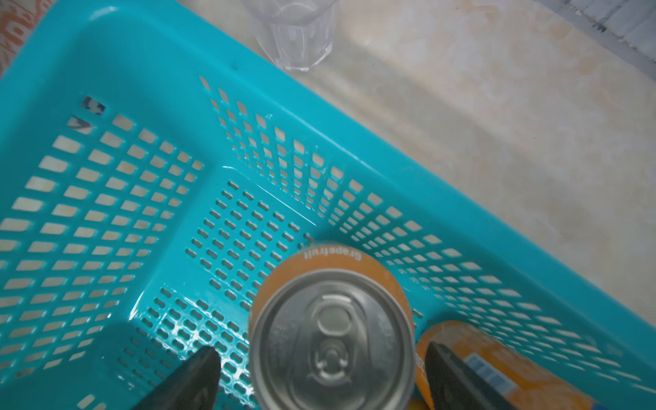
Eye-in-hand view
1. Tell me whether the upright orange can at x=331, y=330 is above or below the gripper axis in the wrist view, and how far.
That's 0.8 in up, gripper frame.
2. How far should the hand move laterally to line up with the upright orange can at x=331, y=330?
Should be 0.1 in right.
